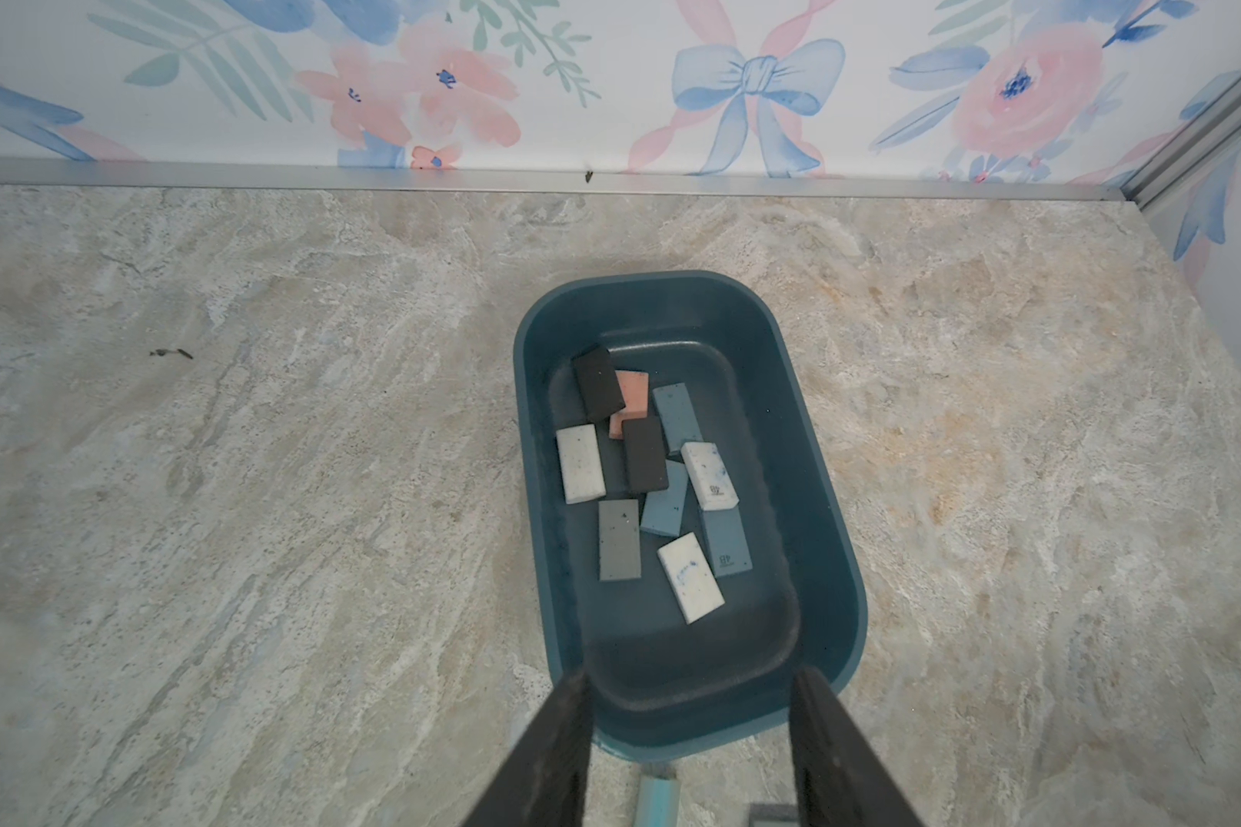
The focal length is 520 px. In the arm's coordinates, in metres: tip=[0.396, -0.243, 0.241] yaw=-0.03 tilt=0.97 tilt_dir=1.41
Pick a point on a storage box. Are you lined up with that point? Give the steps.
Storage box: at (827, 549)
Spot straight below the gripper: (618, 689)
Offset right in the picture ≈ 0.111 m
Offset up in the picture ≈ 0.066 m
Picture right, in the arm's axes = (cos(yaw), sin(yaw)) = (cos(-0.03), sin(-0.03)) = (1.000, -0.030)
Picture up, in the arm's axes = (-sin(yaw), cos(yaw)) = (0.030, 1.000)
Move = offset right × picture right + offset up × picture up = 0.111 × (1.000, -0.030) + 0.066 × (0.030, 1.000) = (0.113, 0.063) m
New position = tip + move = (0.396, -0.243) + (0.113, 0.063) = (0.509, -0.180) m
Length of the move = √(0.113² + 0.063²) = 0.129 m
Lined up (within 0.02 m)? 0.129 ≥ 0.02, so no
